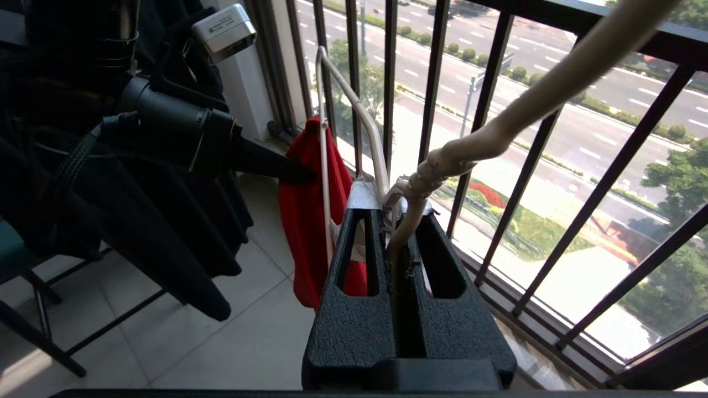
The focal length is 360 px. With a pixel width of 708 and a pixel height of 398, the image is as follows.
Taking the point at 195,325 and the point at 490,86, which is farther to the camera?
the point at 195,325

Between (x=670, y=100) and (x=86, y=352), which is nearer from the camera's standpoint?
(x=670, y=100)

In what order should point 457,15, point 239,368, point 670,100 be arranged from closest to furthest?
point 670,100
point 457,15
point 239,368

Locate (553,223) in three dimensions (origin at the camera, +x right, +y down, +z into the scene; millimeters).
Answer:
(427, 41, 797)

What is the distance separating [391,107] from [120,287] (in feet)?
4.35

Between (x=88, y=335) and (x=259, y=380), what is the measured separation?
0.70 meters

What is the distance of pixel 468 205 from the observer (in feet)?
3.25

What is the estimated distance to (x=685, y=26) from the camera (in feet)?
1.48

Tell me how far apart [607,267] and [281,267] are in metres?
1.16

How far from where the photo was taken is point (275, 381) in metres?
1.24

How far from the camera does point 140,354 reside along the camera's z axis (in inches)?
52.22

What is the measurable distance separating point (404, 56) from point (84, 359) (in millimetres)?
1529

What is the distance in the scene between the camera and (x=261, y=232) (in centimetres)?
164.3

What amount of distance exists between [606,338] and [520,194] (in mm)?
434

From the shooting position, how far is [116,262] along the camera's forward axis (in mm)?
1548

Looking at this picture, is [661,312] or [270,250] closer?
[661,312]

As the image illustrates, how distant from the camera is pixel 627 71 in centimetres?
53.5

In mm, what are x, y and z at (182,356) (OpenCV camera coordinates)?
(-657, 560, 1319)

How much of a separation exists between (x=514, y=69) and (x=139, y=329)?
1.54m

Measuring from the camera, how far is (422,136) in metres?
0.93

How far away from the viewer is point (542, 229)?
0.83 m

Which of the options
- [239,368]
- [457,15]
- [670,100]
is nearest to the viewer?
[670,100]

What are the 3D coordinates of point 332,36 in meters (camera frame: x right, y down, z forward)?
(-0.081, -0.494, 1.052)
